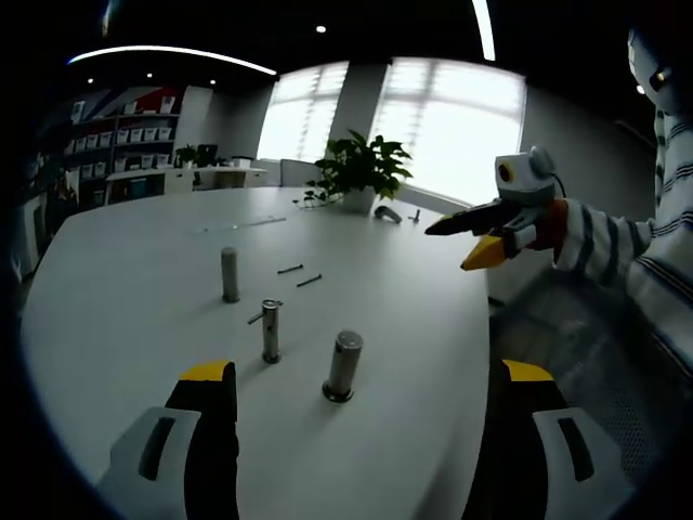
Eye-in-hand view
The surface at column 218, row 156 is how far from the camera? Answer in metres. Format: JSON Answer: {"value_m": 4.4}
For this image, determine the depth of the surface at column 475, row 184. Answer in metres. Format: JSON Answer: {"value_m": 2.1}
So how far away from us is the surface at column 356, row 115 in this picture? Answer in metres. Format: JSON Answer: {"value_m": 2.6}
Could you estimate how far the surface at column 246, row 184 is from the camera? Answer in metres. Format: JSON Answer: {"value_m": 2.8}
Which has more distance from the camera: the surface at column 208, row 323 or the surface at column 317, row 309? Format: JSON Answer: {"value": "surface at column 317, row 309"}
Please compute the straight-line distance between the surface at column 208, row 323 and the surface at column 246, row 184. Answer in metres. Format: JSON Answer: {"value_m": 3.3}
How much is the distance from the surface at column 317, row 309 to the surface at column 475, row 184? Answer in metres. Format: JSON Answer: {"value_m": 2.4}
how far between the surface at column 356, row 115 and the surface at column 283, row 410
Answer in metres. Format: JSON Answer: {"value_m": 3.2}
